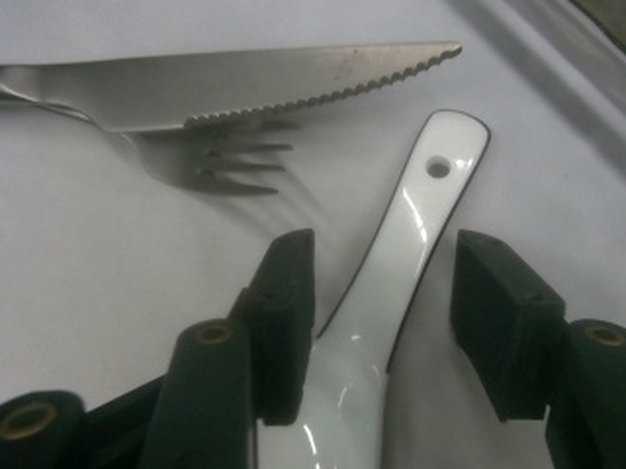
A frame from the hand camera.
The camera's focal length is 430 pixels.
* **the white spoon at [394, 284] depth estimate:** 9.9 centimetres
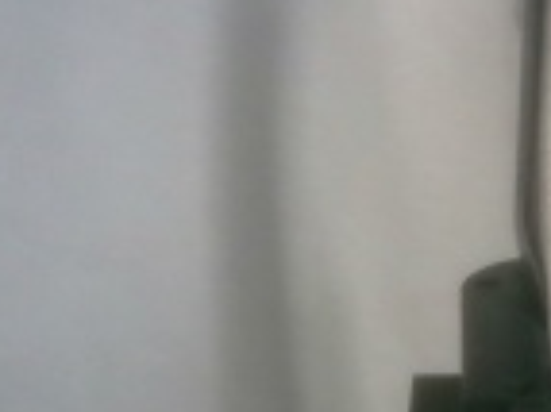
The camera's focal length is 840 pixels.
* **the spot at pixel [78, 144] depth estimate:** 14.0 centimetres
